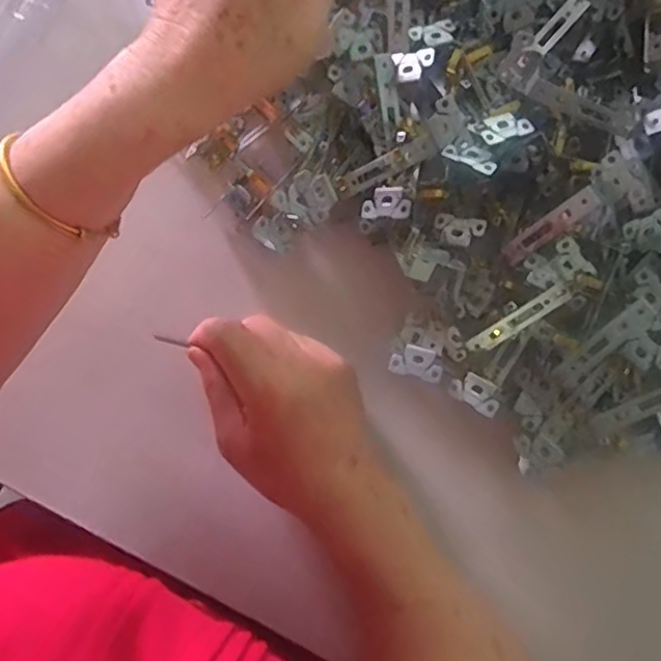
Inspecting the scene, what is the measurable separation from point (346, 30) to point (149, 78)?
0.517ft

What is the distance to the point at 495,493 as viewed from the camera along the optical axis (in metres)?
0.406

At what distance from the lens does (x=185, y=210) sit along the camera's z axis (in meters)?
0.431

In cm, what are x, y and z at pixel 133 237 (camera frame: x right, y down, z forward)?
(-13.4, -6.4, 43.2)

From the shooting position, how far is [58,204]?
30.6 cm

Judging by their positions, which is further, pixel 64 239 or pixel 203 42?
pixel 64 239

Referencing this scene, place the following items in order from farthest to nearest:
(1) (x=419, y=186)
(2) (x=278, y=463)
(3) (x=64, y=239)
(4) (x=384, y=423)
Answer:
1. (4) (x=384, y=423)
2. (1) (x=419, y=186)
3. (2) (x=278, y=463)
4. (3) (x=64, y=239)

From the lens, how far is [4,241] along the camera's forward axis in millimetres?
303

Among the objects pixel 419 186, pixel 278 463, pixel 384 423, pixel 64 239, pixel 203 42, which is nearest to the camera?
pixel 203 42

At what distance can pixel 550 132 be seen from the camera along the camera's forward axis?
38.8cm

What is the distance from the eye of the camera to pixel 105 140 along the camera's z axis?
29.2 centimetres

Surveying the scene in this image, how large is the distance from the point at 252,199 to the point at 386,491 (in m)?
0.211

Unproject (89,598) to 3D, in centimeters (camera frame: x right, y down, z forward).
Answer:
(-10.4, 11.6, 27.7)

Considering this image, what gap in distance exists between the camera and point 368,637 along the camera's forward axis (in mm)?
371

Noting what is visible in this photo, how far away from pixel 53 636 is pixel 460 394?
9.40 inches

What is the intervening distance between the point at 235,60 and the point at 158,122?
4.7 cm

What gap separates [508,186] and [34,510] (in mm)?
437

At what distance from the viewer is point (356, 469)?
364mm

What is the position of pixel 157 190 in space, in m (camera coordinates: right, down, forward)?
(-0.117, -0.096, 0.429)

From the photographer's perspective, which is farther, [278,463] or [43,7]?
[43,7]

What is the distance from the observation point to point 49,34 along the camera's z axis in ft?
1.566

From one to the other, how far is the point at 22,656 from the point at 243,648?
0.093 metres

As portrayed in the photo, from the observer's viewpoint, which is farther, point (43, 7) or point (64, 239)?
point (43, 7)
